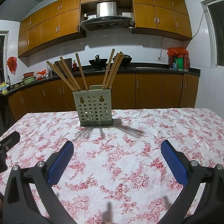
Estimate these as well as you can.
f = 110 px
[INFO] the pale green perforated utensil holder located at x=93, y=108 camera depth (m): 0.374
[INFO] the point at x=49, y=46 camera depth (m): 1.657
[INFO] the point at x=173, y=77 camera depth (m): 1.373
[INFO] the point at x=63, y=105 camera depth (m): 1.664
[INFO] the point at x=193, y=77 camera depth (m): 1.326
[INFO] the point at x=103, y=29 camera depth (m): 1.583
